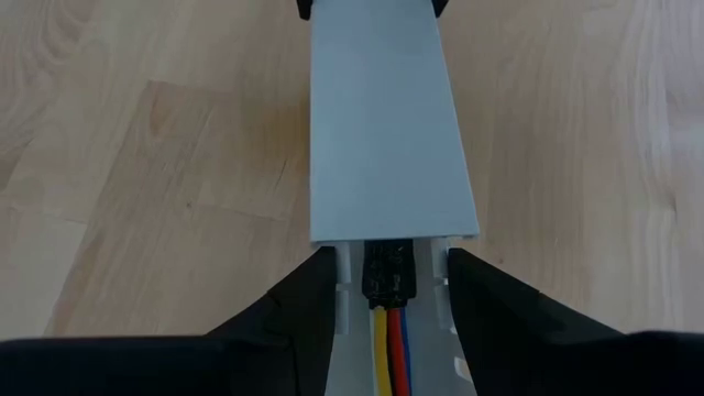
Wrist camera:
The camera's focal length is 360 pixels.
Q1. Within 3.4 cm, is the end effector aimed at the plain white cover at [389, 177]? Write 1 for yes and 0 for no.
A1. 1

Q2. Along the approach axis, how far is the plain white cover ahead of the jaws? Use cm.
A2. 0.8

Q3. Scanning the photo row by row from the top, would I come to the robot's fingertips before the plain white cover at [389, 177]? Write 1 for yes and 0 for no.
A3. 0

